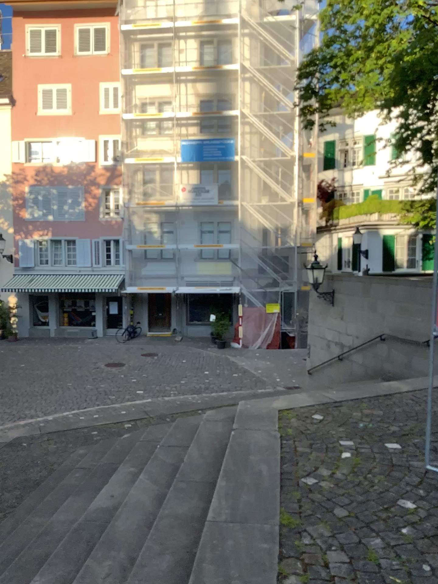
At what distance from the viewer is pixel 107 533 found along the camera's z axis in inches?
109

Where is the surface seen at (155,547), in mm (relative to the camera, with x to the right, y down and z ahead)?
(-311, 1295, 2357)

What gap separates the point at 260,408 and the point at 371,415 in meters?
0.95

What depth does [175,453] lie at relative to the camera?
3762 millimetres

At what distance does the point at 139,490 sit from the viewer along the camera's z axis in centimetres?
331

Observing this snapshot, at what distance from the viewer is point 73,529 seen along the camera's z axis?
312cm

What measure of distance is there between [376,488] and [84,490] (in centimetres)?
234

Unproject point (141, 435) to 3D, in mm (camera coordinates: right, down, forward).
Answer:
(-781, 1531, 4859)

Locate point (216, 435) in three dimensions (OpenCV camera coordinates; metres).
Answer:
(-0.01, 1.22, 3.88)

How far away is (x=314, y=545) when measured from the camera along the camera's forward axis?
2.18 m

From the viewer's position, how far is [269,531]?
2219 millimetres

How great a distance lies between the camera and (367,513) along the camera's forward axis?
97.2 inches

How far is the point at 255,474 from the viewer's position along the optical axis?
9.28 feet

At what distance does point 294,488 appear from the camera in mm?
2699
